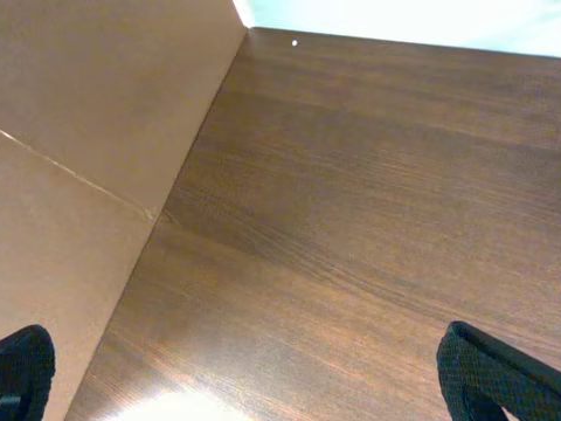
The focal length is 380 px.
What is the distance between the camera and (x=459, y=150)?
561mm

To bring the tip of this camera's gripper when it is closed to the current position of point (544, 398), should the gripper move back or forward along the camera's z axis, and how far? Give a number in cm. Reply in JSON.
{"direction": "back", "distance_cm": 2.9}

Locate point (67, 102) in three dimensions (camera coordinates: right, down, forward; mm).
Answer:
(-273, -139, 467)

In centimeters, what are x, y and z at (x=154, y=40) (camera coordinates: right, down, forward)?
(-19.1, -25.8, 56.3)

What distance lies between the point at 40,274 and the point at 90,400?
0.239 metres

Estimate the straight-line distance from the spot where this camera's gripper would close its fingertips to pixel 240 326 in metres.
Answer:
0.490

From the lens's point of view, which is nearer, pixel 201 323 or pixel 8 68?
pixel 8 68

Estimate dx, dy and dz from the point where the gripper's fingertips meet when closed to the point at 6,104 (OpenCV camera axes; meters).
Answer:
(-0.302, -0.153, 0.310)

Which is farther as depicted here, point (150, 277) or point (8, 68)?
point (150, 277)

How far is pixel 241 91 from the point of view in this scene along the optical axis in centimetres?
70.9

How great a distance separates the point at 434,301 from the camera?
0.505m

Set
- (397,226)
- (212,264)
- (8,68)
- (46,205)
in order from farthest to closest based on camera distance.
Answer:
1. (212,264)
2. (397,226)
3. (46,205)
4. (8,68)

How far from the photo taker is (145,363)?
583 millimetres

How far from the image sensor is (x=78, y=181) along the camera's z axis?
1.678 feet

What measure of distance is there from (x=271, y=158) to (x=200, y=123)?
167 millimetres

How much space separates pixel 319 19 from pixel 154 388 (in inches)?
26.54

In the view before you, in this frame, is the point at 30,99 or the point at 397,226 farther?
the point at 397,226

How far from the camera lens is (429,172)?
1.847 feet

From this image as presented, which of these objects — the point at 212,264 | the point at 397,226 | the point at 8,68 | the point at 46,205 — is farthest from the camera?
the point at 212,264

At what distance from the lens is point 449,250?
0.520 m

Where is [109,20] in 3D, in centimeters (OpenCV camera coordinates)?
(-22.8, -25.3, 48.9)

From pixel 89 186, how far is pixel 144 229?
5.63 inches

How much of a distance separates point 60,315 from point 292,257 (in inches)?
14.03

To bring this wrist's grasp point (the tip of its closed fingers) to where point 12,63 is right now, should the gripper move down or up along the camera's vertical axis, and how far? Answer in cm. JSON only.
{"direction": "up", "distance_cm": 19.7}

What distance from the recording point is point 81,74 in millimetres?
473

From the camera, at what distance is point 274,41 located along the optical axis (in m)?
0.726

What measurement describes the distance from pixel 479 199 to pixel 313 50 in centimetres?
38.2
